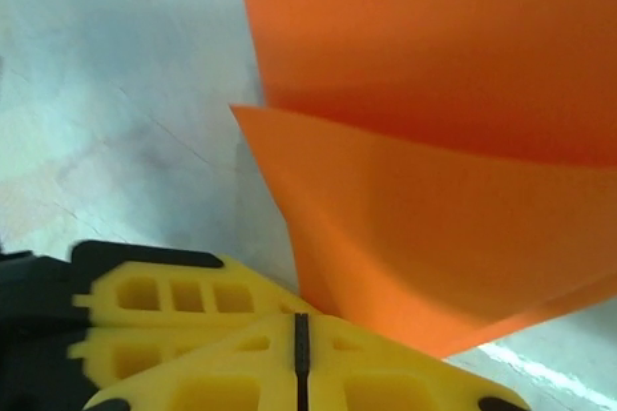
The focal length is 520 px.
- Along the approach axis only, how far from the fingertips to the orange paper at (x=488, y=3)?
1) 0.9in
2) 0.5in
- 2
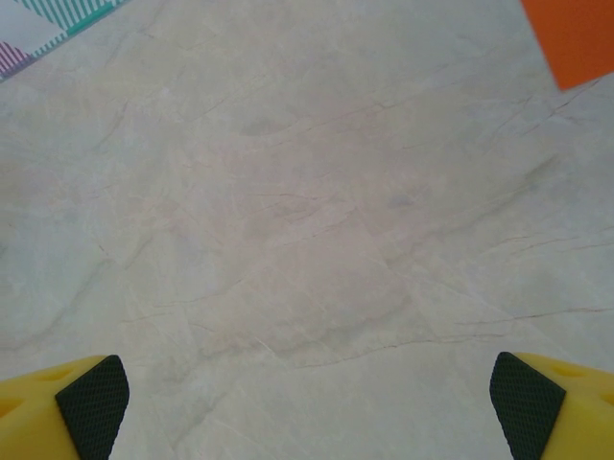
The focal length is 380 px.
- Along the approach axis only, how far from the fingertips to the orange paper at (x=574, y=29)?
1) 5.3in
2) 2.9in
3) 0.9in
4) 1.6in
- 1
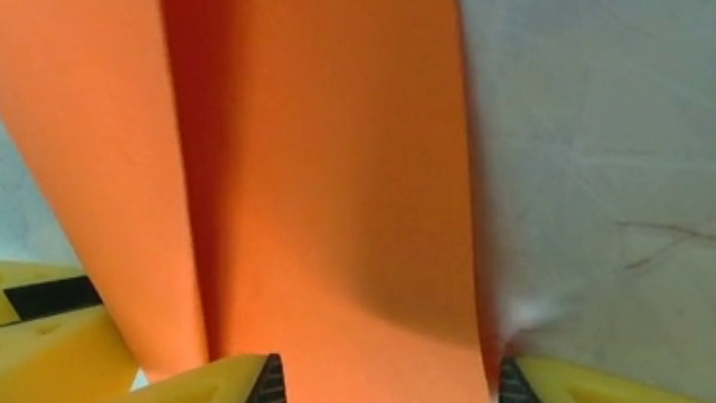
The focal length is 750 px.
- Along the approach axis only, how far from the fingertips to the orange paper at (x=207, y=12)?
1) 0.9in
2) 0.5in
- 1
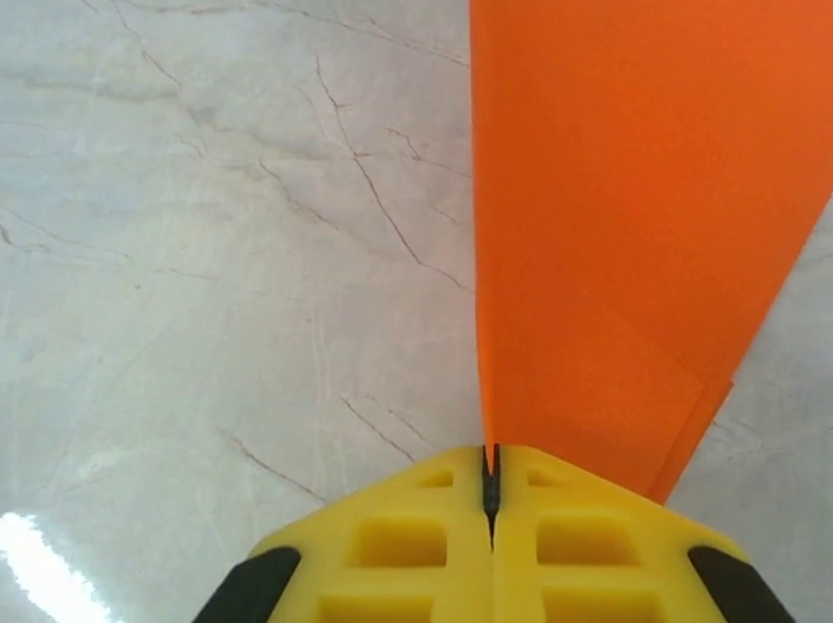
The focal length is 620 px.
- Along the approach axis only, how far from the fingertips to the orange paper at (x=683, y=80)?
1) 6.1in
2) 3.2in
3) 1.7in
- 2
